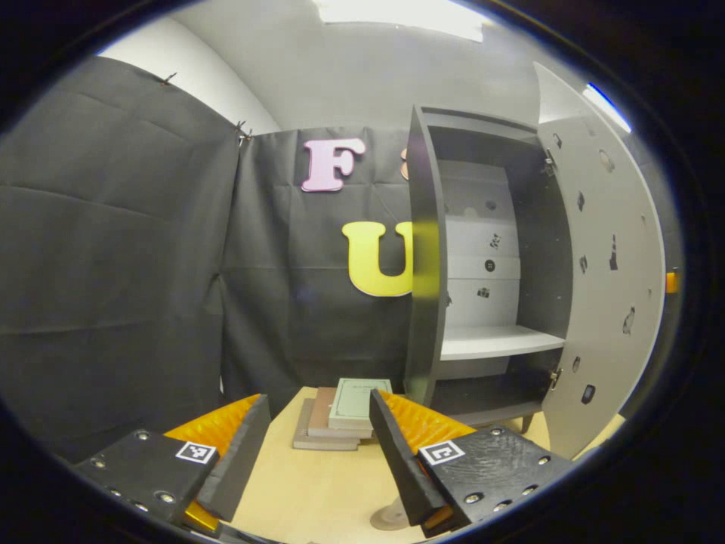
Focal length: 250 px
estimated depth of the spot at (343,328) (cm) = 93.0
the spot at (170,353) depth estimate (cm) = 57.7
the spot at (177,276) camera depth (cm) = 66.0
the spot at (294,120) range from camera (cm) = 206.0
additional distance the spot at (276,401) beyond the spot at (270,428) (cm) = 34.0
